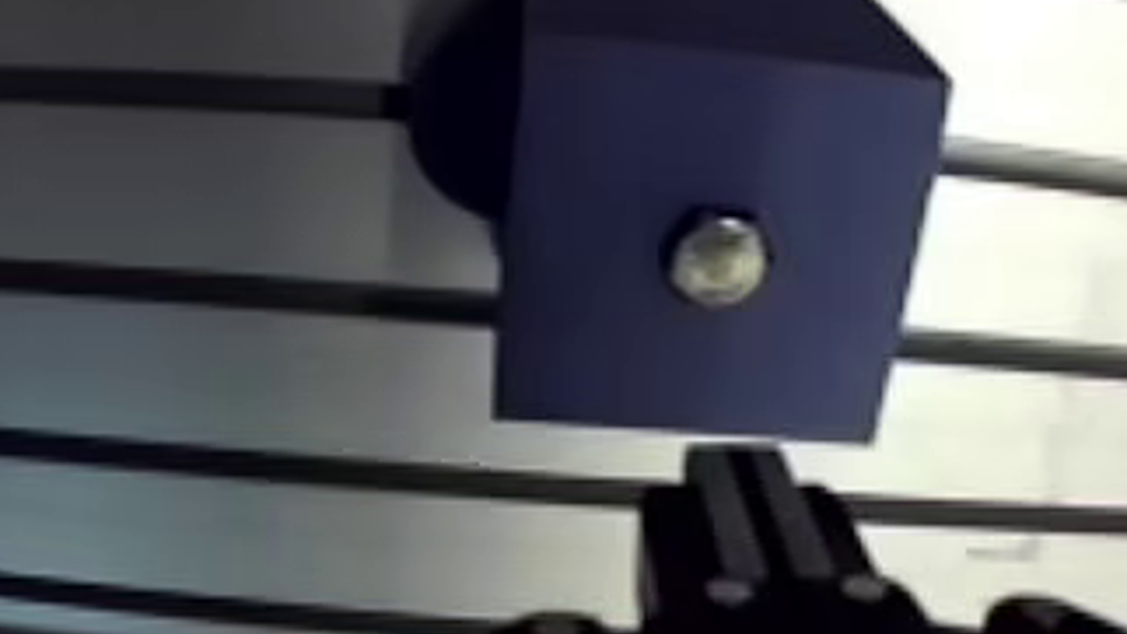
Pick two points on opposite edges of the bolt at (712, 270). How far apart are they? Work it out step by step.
Real size ≈ 1.7 cm
Edges: (686, 297), (755, 228)
Size in pixels = √((755 − 686)² + (297 − 228)²) = 98 px
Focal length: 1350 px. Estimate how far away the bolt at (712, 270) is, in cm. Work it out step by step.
Depth = focal length × real size / size in pixels = 1350 × 1.7 / 98 = 23.4 cm
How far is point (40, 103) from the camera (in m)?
0.30
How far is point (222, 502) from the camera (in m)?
0.35
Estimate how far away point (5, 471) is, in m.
0.35
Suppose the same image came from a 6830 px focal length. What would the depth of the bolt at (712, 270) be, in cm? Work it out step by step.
Depth = focal length × real size / size in pixels = 6830 × 1.7 / 98 = 118.5 cm
